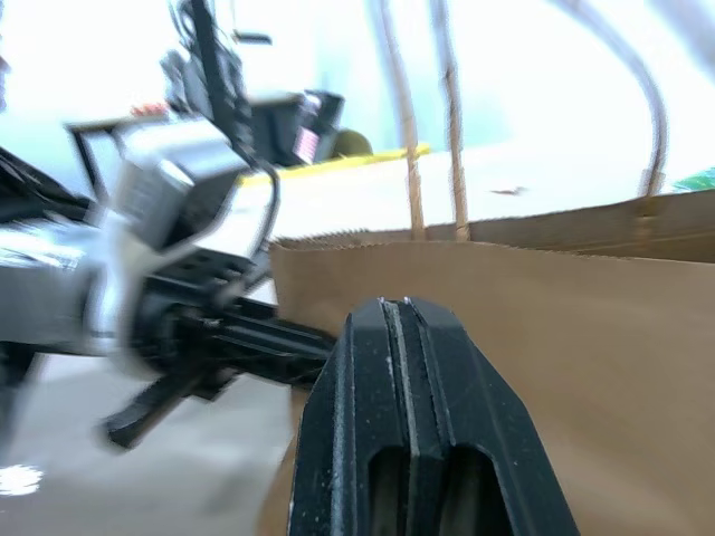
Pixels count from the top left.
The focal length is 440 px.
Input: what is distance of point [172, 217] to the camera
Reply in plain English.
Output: Point [172, 217] has a depth from the camera of 15.0 cm.
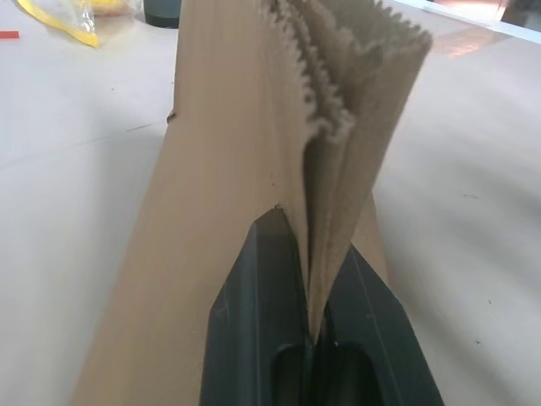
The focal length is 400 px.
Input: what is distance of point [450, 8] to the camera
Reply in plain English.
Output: Point [450, 8] has a depth from the camera of 72.8 cm.
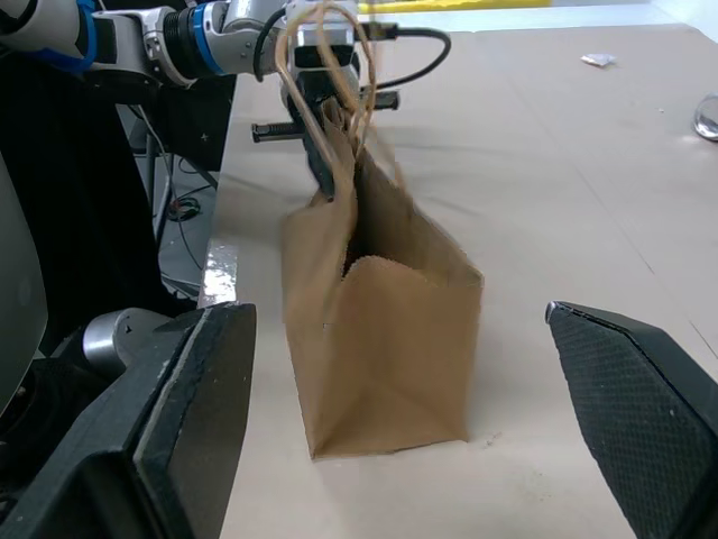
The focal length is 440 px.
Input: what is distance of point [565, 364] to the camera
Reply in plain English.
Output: Point [565, 364] has a depth from the camera of 9.6 cm.
